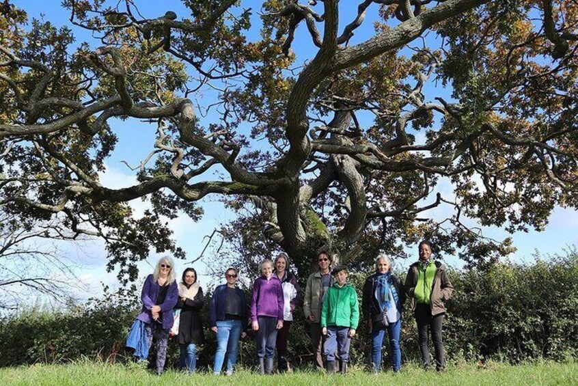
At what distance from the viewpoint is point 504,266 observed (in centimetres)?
1167

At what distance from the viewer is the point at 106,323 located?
1057cm

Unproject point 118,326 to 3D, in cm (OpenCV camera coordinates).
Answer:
(-351, 274, 1044)

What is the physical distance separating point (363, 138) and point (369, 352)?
21.7 feet

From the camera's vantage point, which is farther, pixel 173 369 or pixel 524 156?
pixel 524 156

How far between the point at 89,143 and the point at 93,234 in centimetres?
267

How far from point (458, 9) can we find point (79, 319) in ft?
30.8

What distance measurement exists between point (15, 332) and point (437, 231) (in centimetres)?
1187

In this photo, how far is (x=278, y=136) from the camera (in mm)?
13961

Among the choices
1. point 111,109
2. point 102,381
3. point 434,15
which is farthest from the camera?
point 111,109

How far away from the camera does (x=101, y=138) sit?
44.1 feet

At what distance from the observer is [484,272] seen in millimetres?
11047

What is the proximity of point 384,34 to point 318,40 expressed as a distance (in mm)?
2307

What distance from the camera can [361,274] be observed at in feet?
35.3

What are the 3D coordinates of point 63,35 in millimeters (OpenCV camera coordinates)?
(-4502, -3143, 10141)

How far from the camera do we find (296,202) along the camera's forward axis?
11.4 metres

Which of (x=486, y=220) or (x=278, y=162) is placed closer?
(x=278, y=162)

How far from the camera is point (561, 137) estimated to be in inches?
497

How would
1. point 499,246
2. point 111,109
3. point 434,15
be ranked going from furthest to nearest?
point 499,246
point 111,109
point 434,15

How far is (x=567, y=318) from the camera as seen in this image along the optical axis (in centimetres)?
962

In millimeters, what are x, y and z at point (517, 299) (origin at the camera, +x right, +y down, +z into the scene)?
(4412, 2058, 9789)

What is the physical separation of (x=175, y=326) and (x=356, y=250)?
639 centimetres

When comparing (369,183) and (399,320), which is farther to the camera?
(369,183)
